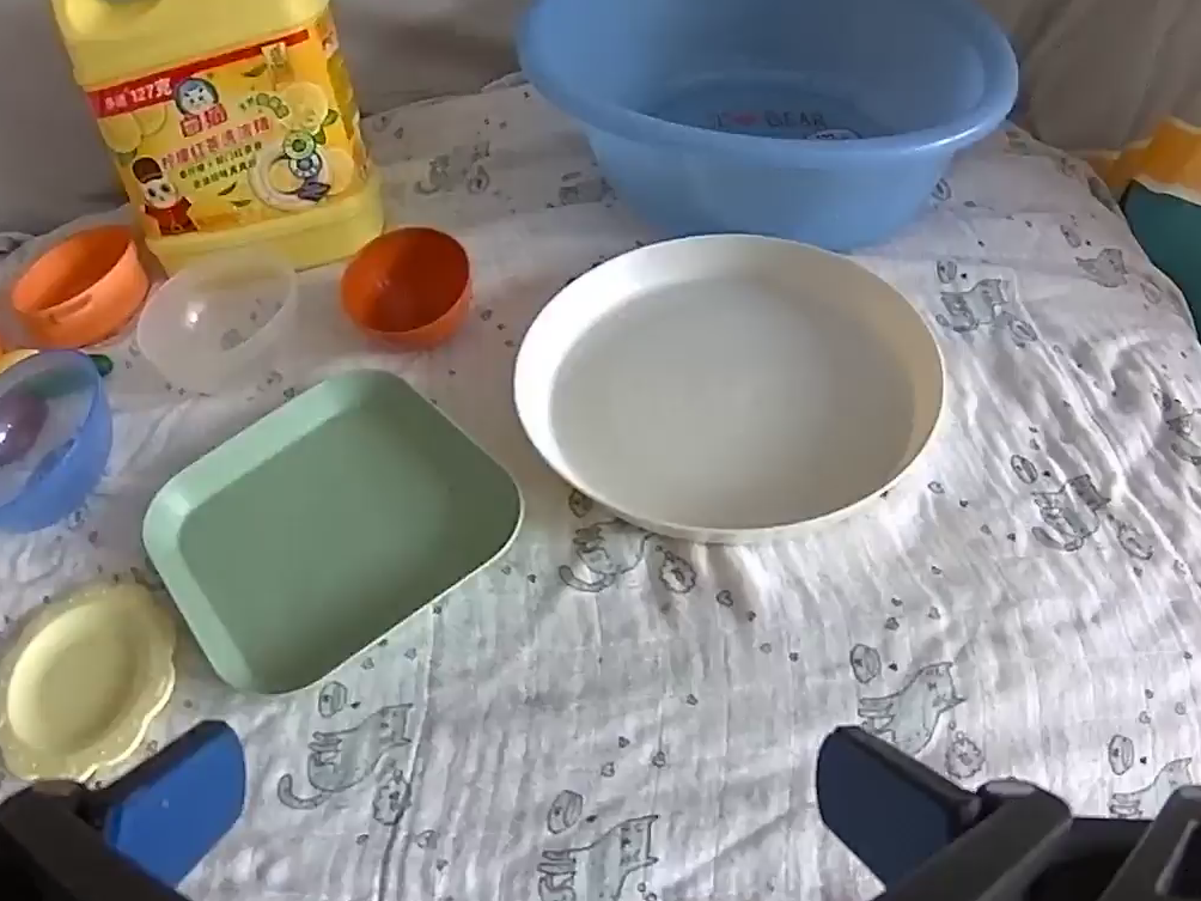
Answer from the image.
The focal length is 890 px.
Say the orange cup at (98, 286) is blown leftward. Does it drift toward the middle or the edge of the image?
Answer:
the edge
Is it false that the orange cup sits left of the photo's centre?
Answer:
no
